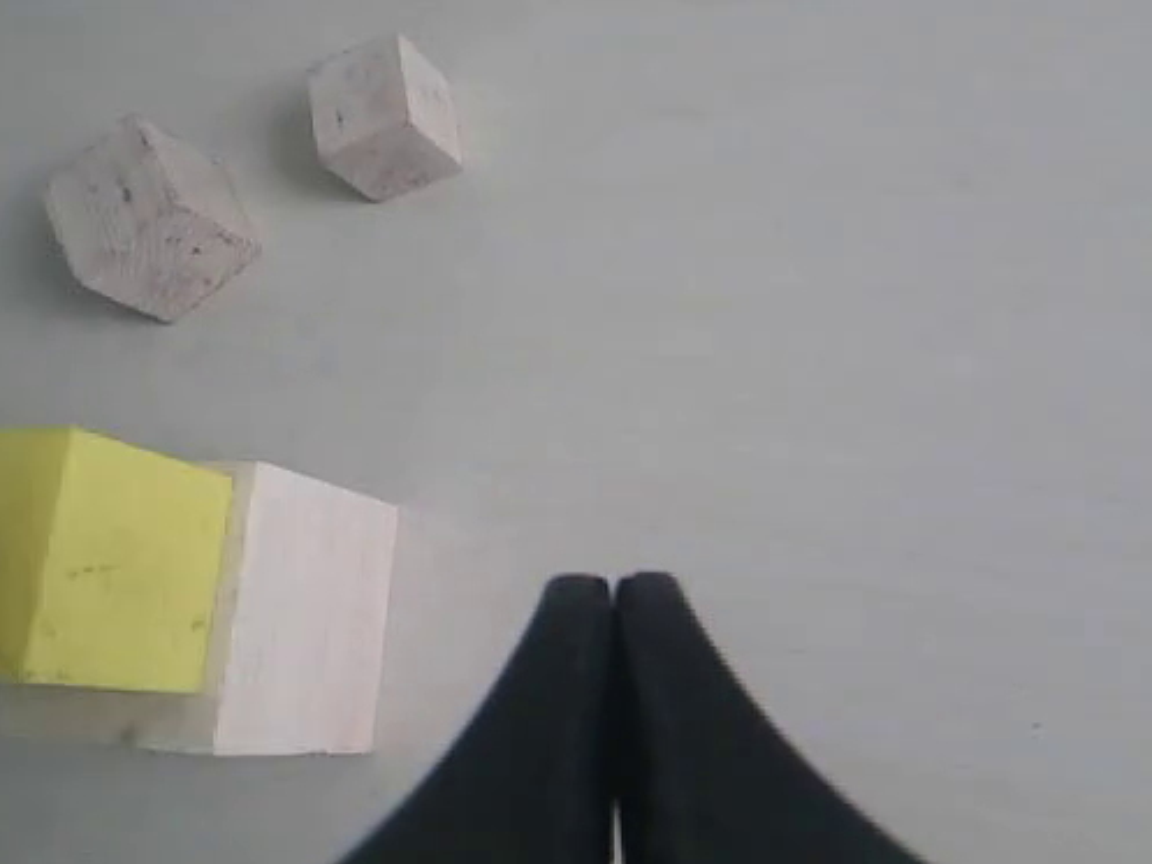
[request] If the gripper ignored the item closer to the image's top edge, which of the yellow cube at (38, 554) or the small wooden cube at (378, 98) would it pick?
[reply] the yellow cube
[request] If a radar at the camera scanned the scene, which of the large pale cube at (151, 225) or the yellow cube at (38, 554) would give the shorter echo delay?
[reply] the yellow cube
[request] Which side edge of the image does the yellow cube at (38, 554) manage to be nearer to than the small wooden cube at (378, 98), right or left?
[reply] left
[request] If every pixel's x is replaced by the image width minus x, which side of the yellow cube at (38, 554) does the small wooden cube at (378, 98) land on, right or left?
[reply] left
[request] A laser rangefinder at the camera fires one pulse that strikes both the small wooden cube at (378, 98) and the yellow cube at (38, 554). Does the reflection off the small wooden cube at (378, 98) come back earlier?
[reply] no
